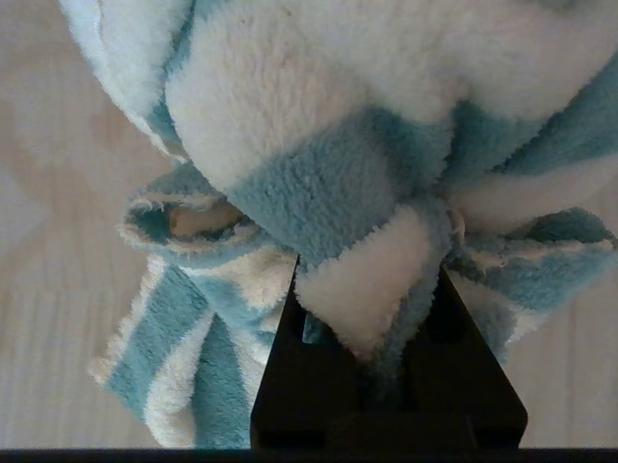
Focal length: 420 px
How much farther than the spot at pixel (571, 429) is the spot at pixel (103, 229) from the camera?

3.5 centimetres.

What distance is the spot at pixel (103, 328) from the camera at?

21.4 centimetres.

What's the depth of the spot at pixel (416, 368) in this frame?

7.4 centimetres.

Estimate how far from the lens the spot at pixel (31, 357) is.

21.9 centimetres.

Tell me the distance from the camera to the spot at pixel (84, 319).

21.6 centimetres.

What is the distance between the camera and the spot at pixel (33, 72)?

22.5 centimetres.

